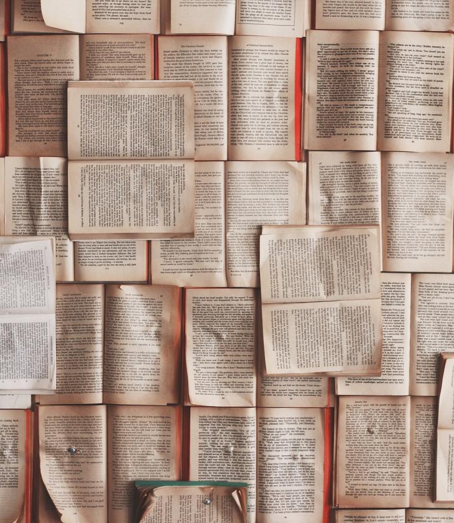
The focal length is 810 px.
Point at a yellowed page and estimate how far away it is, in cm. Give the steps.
Pixel: (130, 119)
Endpoints: (68, 121), (193, 119)
Apparent size = sqrt((193 - 68)^2 + (121 - 119)^2) = 125 px
Physical size ≈ 17.8 cm
Distance = focal length * physical size / apparent size = 810 * 17.8 / 125 = 115.3 cm
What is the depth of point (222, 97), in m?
1.16
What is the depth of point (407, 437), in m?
1.18
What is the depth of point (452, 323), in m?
1.18
